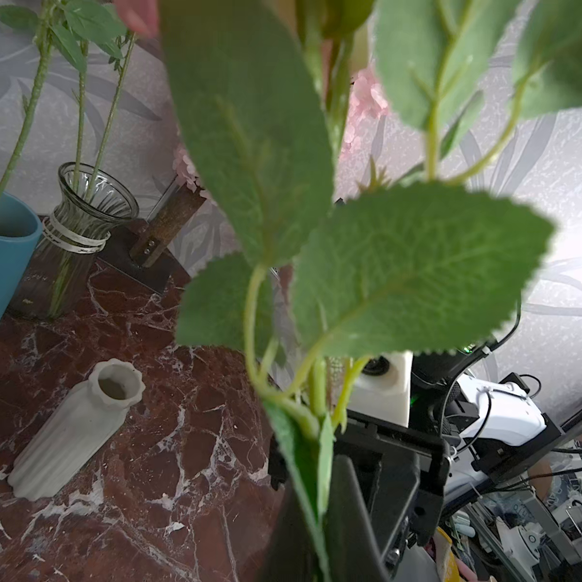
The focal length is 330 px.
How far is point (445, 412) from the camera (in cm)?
29.5
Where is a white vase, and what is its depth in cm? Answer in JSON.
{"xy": [88, 417], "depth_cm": 31.3}
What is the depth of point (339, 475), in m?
0.083
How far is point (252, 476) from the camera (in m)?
0.602
